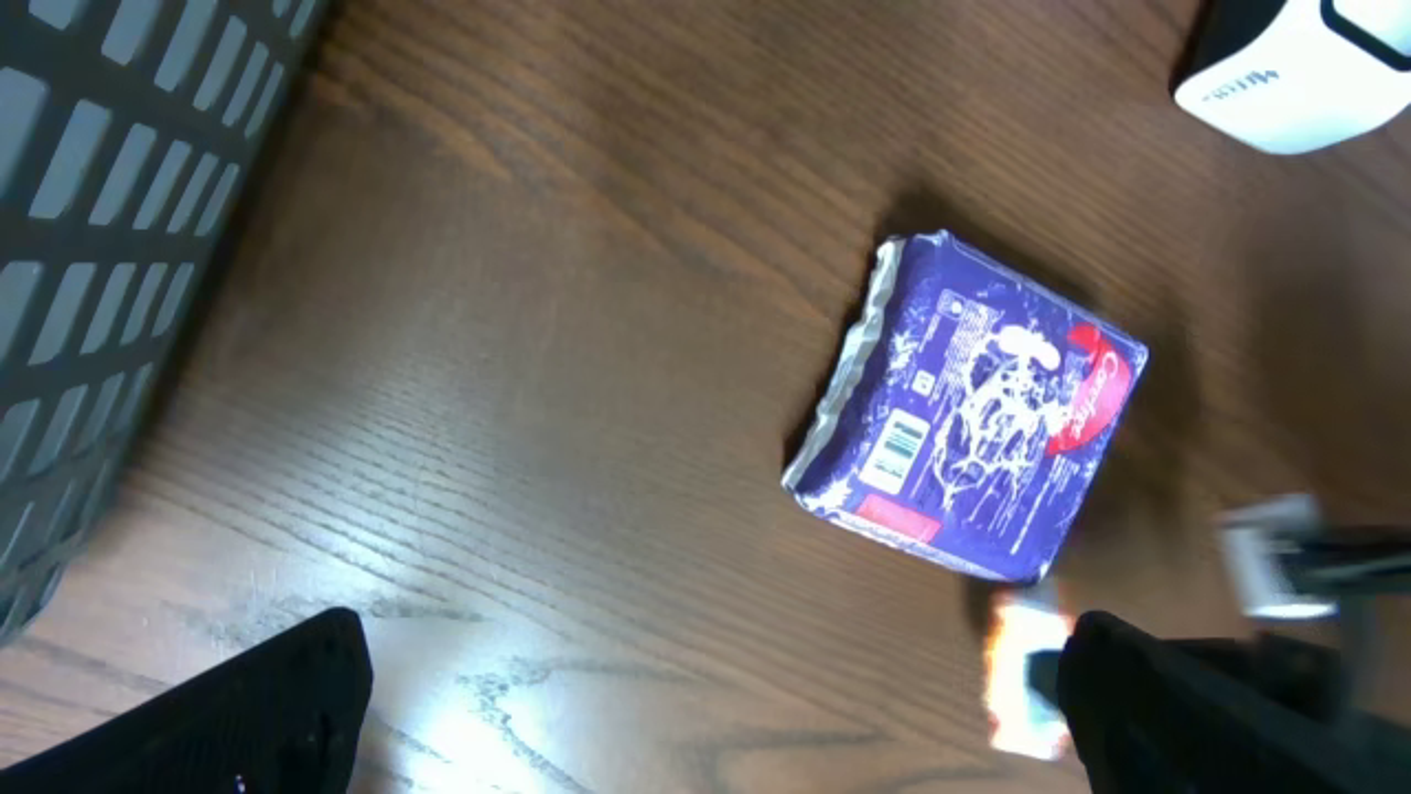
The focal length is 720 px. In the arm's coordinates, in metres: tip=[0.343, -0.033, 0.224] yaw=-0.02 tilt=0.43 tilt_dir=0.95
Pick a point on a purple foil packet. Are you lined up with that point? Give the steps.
Purple foil packet: at (982, 382)
Going straight down, the gripper lands at: (575, 420)
Offset right in the image ~ 0.164 m
Offset up in the image ~ 0.020 m
Image right, in the arm's axes = (cos(yaw), sin(yaw)) = (cos(-0.02), sin(-0.02)) = (1.000, -0.020)
Image up, in the arm's axes = (-sin(yaw), cos(yaw)) = (0.020, 1.000)
Move = offset right * image right + offset up * image up = 0.164 * (1.000, -0.020) + 0.020 * (0.020, 1.000) = (0.164, 0.017) m
Goal = tip + move = (0.343, -0.033) + (0.164, 0.017) = (0.507, -0.016) m
Distance to move = sqrt(0.164**2 + 0.017**2) = 0.165 m
Lined up (within 0.02 m)? 0.165 >= 0.02, so no
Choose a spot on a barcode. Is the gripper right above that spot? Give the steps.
Barcode: at (894, 455)
Going straight down, the gripper lands at: (575, 420)
Offset right in the image ~ 0.125 m
Offset up in the image ~ -0.010 m
Image right, in the arm's axes = (cos(yaw), sin(yaw)) = (cos(-0.02), sin(-0.02)) = (1.000, -0.020)
Image up, in the arm's axes = (-sin(yaw), cos(yaw)) = (0.020, 1.000)
Move = offset right * image right + offset up * image up = 0.125 * (1.000, -0.020) + (-0.010) * (0.020, 1.000) = (0.125, -0.013) m
Goal = tip + move = (0.343, -0.033) + (0.125, -0.013) = (0.468, -0.046) m
Distance to move = sqrt(0.125**2 + (-0.013)**2) = 0.126 m
Lined up (within 0.02 m)? 0.126 >= 0.02, so no
